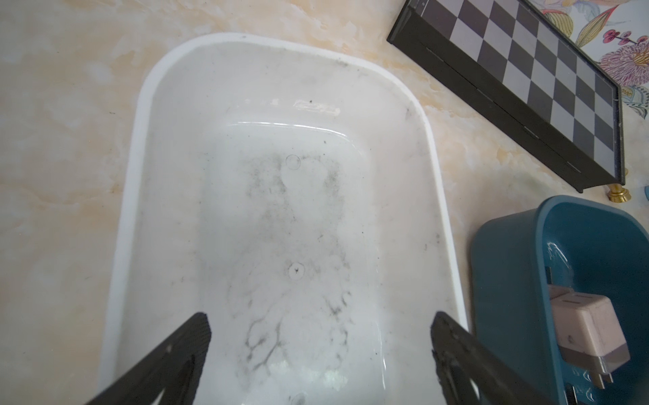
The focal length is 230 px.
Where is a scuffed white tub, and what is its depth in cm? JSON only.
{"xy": [285, 228], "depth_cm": 17.1}
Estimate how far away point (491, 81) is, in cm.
23.6
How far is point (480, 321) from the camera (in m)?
0.195
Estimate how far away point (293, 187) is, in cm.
18.0
